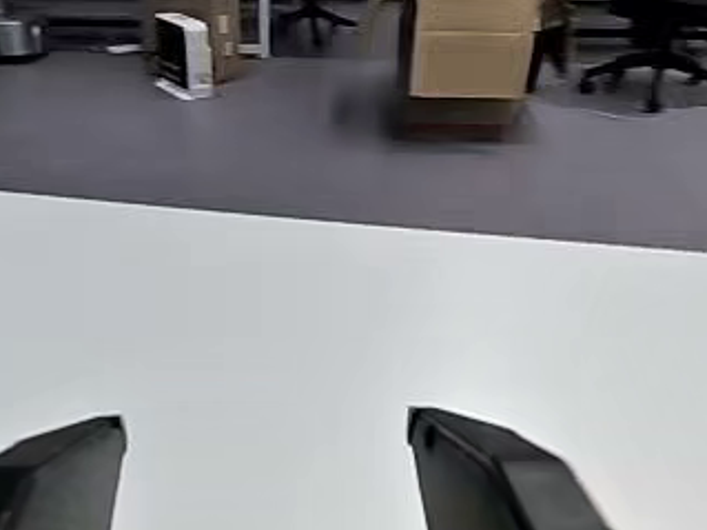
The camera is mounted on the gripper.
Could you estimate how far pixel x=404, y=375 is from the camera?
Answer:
25.9 centimetres or so.
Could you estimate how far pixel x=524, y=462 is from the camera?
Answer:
7.2 centimetres or so.
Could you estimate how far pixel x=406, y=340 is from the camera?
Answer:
28.4 centimetres or so.
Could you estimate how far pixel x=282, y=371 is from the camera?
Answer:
25.7 centimetres or so.
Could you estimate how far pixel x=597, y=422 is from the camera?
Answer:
24.3 centimetres or so.
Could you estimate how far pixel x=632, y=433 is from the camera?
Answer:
23.9 centimetres or so.
